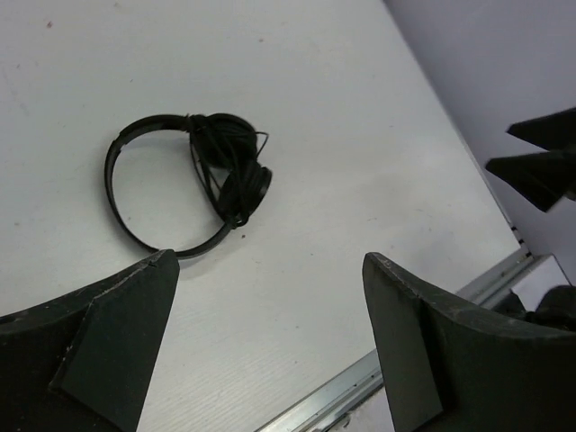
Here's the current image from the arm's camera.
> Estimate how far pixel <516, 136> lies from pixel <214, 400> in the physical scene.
0.471 meters
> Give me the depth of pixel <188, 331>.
0.351 meters
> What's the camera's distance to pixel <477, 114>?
0.754 meters
